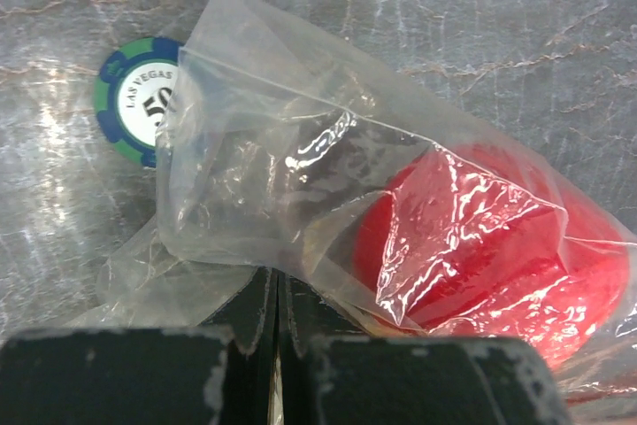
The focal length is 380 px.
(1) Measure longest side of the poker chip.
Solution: around 3.5 cm
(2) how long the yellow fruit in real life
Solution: yellow fruit not found
